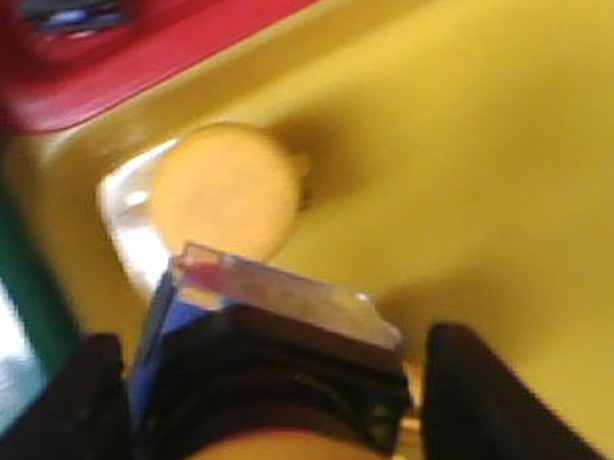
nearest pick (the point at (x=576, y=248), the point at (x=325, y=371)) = point at (x=325, y=371)
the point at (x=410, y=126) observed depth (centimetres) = 32.2
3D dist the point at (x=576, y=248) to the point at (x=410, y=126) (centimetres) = 6.5
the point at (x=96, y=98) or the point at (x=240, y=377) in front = point at (x=240, y=377)
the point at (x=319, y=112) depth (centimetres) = 32.2
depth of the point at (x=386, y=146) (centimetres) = 32.2
